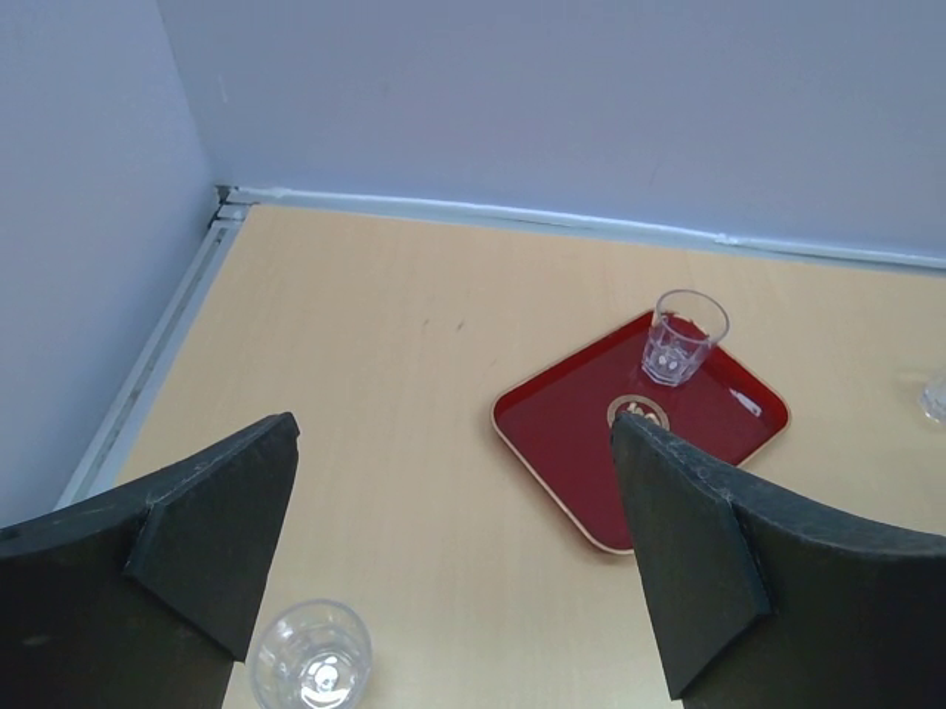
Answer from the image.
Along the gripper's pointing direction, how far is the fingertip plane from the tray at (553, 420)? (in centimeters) 19.5
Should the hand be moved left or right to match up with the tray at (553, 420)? right
